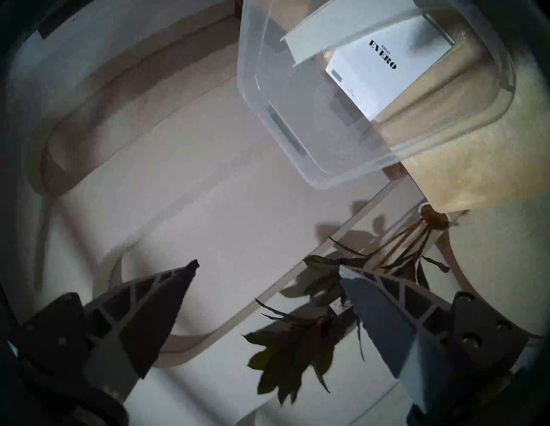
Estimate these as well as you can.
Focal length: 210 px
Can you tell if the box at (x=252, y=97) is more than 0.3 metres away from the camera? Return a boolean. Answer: True
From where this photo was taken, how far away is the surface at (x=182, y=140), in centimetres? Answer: 126.1 centimetres from the camera.
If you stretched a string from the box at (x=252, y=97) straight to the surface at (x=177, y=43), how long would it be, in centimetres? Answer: Straight line: 183.1 centimetres.
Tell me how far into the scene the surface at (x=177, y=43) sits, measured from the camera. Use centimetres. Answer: Approximately 157.4 centimetres.
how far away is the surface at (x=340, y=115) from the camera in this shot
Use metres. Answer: About 0.481 metres.
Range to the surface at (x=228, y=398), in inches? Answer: About 41.4 inches from the camera.
